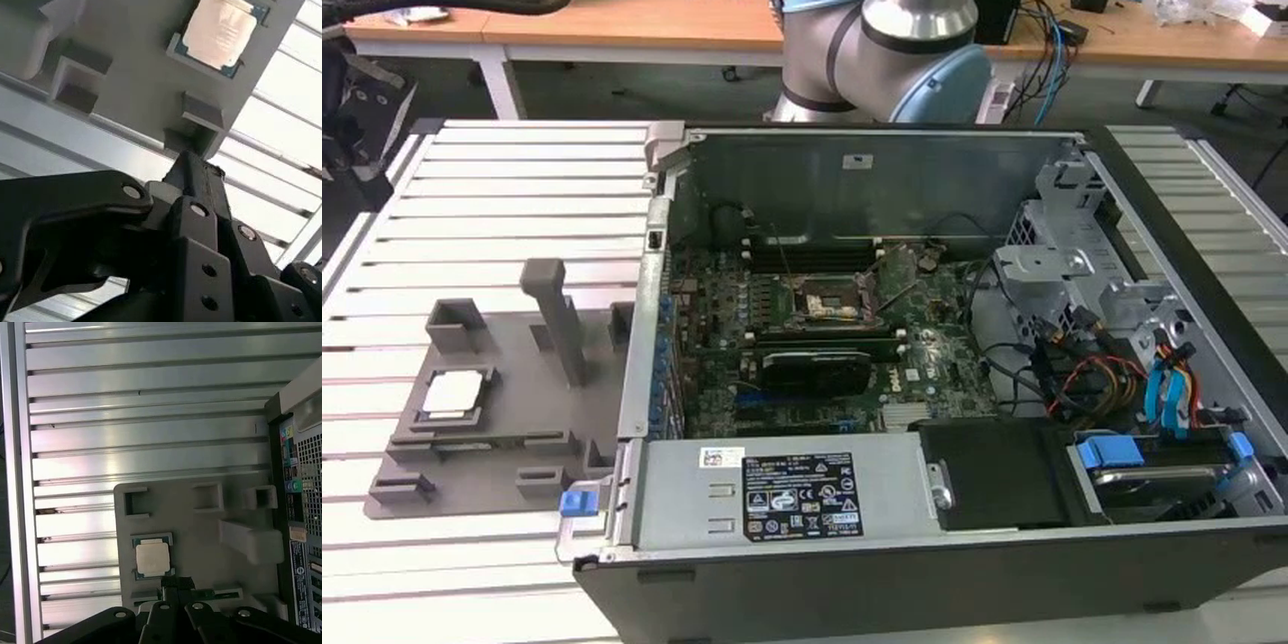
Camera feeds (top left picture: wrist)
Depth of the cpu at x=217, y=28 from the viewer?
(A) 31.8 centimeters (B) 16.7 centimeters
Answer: A
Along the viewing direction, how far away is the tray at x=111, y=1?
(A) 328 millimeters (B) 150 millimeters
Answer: A
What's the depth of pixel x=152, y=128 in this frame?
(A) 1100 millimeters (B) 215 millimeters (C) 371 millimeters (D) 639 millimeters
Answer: C
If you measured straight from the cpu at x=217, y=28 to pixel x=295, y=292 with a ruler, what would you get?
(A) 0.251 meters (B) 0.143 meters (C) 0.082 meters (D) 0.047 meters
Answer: A
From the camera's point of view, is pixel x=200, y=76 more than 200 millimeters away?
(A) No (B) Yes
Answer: B
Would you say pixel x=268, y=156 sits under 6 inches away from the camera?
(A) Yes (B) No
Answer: B
